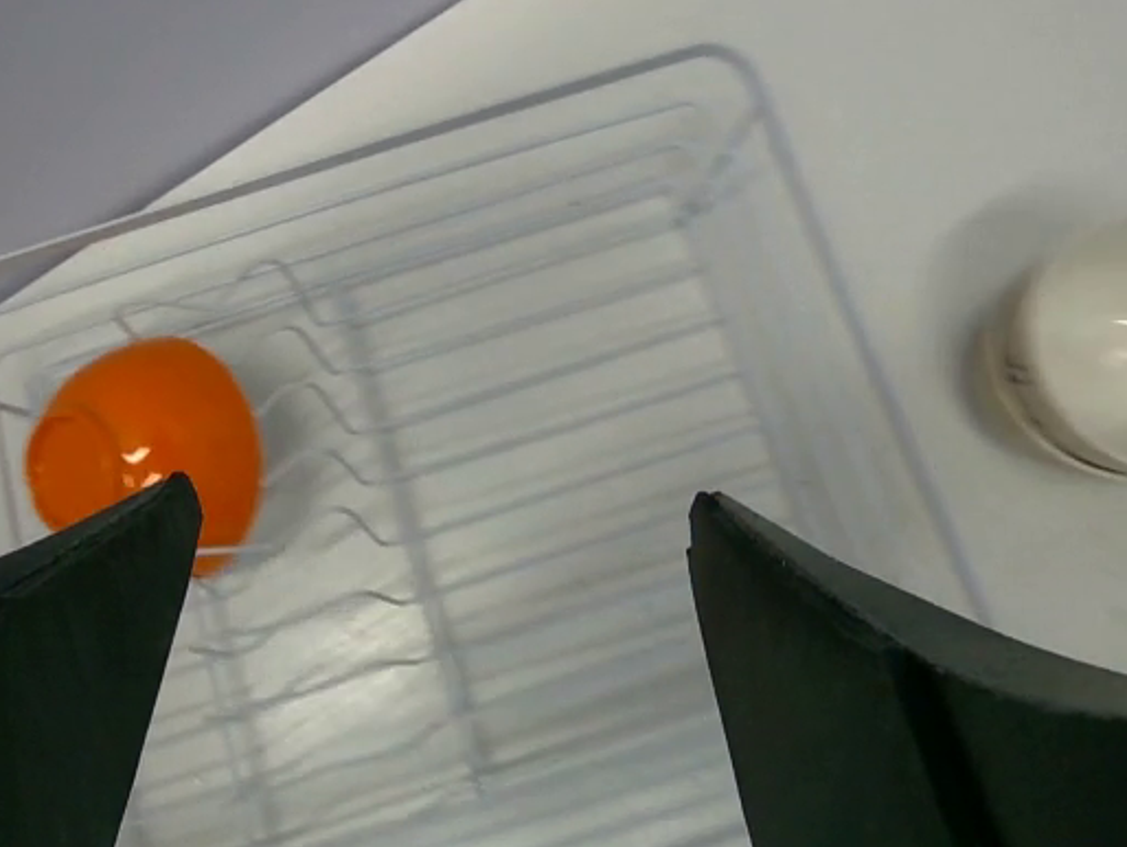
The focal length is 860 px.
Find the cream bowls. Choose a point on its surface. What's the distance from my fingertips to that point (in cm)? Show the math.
Where the fingertips would meet: pixel (440, 507), depth ≈ 14.9 cm
Cream bowls: pixel (1103, 343), depth ≈ 43.1 cm
Ahead = object depth - fingertip depth = 43.1 - 14.9 = 28.2 cm
Right of the fingertips ≈ 32.6 cm
Down from the fingertips ≈ -4.9 cm
Straight-line distance = √(ahead² + right² + down²) = √(28.2² + 32.6² + (-4.9)²) = 43.4 cm
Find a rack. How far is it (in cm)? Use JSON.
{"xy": [437, 534], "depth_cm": 44.6}
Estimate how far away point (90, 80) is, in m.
0.396
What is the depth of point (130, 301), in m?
0.482
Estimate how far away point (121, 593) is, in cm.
11.9
